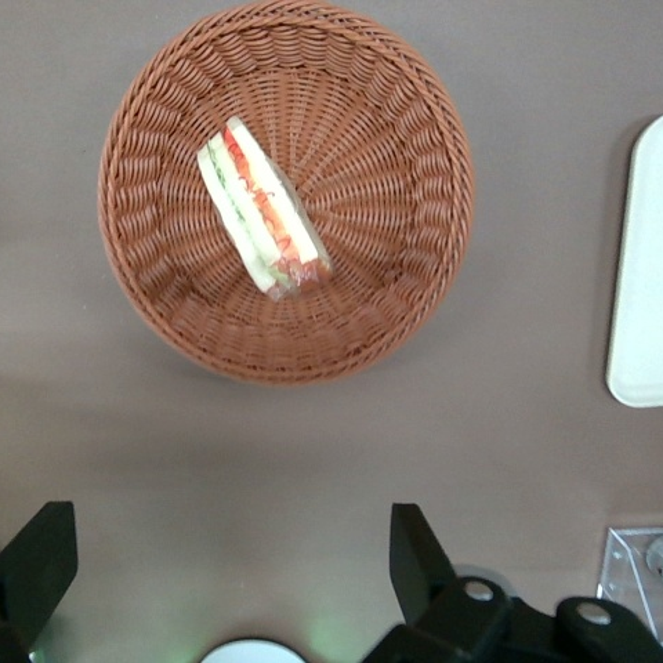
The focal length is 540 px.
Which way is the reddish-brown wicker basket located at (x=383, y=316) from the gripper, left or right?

Right

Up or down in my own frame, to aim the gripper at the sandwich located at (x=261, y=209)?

Up

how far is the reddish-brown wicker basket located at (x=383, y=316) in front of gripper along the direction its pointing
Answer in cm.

~30.4 centimeters

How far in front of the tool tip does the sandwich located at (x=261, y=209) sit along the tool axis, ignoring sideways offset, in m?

~0.231 meters

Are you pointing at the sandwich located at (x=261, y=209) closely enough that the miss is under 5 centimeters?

No

